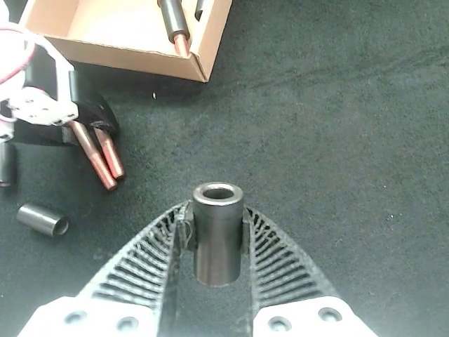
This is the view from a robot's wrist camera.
Between the loose sleeve near x=42, y=219 and the dark sleeve near x=217, y=234, the more distant from the lens is the loose sleeve.
